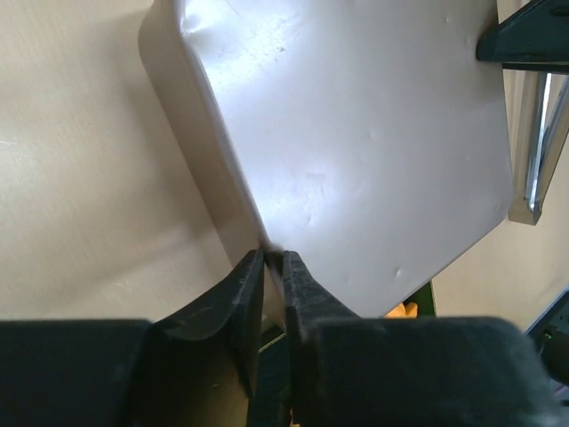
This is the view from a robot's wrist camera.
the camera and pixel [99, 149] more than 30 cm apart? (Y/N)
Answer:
N.
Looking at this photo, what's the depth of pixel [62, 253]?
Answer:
15.9 cm.
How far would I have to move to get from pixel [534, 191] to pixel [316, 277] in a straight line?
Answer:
31.1 cm.
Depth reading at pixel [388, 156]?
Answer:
16.2 cm.
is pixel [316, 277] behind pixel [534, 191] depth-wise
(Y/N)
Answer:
N.
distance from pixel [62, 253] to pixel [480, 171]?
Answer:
22.7 cm.
